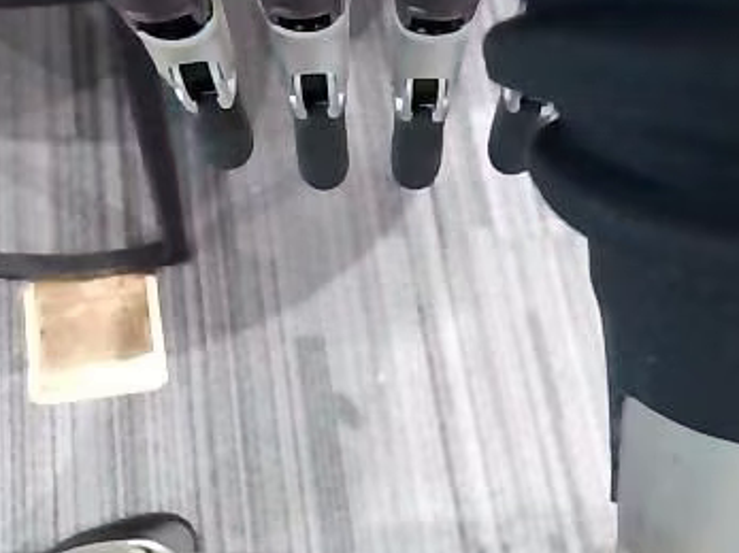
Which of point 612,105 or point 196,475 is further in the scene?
point 196,475

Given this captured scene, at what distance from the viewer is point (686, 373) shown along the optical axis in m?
0.071

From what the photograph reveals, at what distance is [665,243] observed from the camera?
63 millimetres

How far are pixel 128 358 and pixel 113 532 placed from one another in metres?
0.147

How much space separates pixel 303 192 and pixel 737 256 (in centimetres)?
60.8

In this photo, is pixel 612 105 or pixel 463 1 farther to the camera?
pixel 463 1

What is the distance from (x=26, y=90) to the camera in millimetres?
631

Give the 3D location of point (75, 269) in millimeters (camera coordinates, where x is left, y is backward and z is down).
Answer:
(259, -576, -5)

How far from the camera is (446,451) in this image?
0.591 meters

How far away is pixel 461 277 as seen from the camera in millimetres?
656

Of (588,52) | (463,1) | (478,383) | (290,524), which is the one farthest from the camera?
(478,383)

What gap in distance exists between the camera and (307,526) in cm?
54.6

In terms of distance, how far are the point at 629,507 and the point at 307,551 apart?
0.499 metres

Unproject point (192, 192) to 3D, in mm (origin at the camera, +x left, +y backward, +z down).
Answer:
(169, -631, -79)

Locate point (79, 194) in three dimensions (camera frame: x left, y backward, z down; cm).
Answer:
(26.6, -60.9, -7.3)

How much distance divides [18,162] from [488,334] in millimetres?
469

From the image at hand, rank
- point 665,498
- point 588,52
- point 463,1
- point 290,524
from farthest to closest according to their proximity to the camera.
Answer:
point 290,524 → point 463,1 → point 665,498 → point 588,52

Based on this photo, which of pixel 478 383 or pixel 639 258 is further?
pixel 478 383

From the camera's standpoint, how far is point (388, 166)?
68.3 centimetres

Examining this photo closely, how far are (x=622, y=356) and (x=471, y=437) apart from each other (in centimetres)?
54.6

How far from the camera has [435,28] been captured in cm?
14.7

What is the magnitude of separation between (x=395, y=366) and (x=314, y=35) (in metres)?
0.481

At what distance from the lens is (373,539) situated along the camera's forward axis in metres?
0.552
